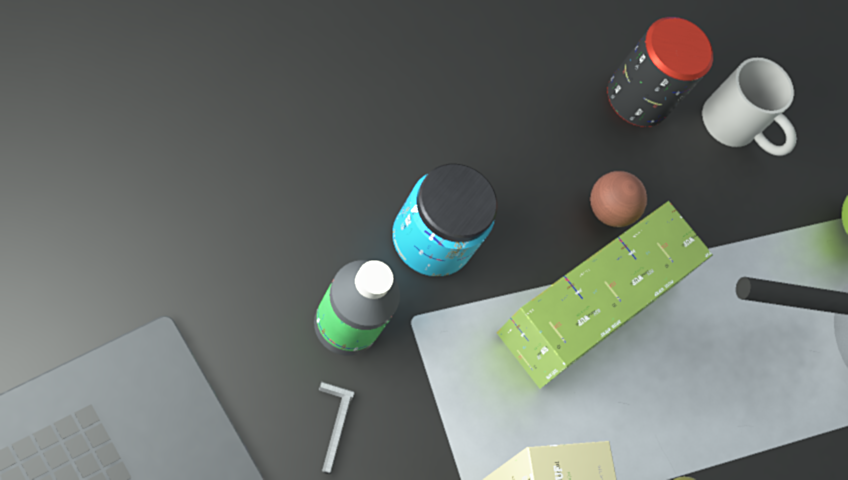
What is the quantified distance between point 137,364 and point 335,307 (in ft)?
0.60

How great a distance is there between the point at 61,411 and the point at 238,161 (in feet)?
0.97

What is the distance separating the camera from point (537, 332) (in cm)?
117.4

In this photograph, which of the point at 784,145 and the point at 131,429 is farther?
the point at 784,145

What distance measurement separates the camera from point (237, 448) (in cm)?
112.1

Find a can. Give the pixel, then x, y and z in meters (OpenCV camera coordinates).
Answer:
(660, 71), at (0.238, -0.170, 1.285)

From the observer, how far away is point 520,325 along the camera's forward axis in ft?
3.92

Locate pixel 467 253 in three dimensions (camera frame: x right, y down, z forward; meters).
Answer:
(0.041, 0.013, 1.201)

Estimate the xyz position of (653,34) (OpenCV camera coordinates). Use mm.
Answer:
(232, -208, 1292)

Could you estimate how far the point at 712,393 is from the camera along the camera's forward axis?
4.188 feet

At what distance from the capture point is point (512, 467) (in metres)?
1.02

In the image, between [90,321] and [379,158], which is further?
[379,158]

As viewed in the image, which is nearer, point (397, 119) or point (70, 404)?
point (70, 404)

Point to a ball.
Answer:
(618, 199)

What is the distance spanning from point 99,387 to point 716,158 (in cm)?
69.7

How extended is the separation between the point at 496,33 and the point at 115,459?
60.7cm

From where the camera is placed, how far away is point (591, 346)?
46.43 inches

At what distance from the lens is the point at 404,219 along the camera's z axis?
1.21 metres

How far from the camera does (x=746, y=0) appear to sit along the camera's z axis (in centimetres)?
148.8
